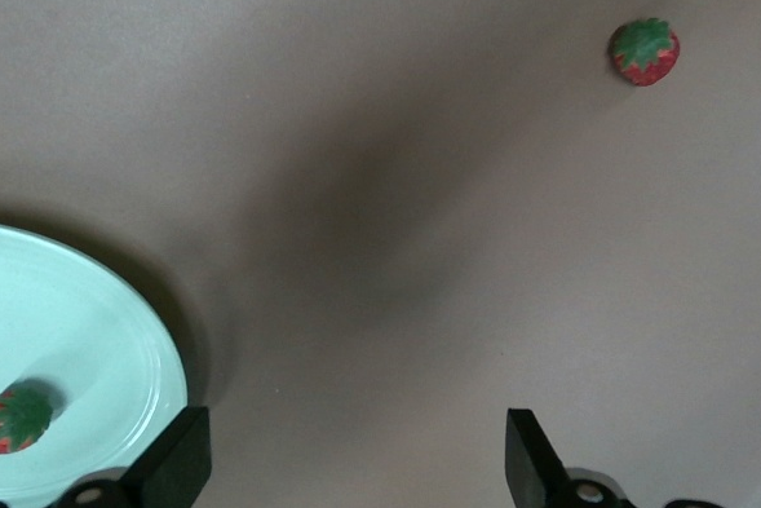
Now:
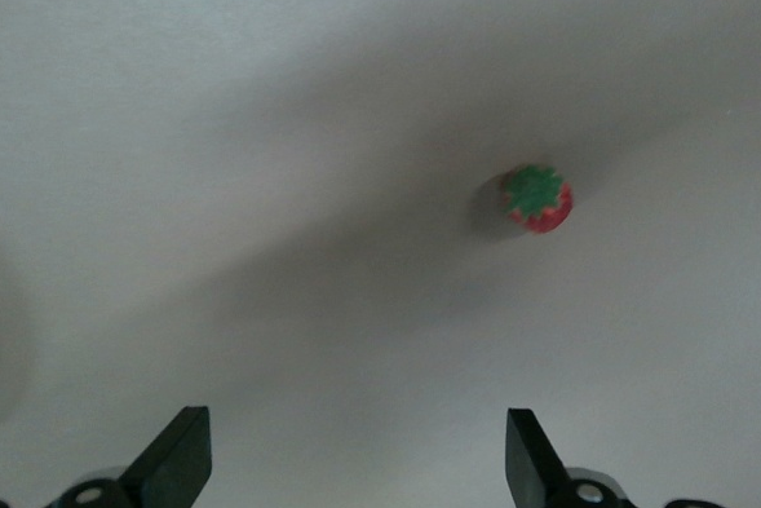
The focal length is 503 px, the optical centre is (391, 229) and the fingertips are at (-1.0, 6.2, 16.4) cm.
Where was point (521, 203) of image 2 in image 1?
[636, 55]
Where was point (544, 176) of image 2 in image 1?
[650, 25]
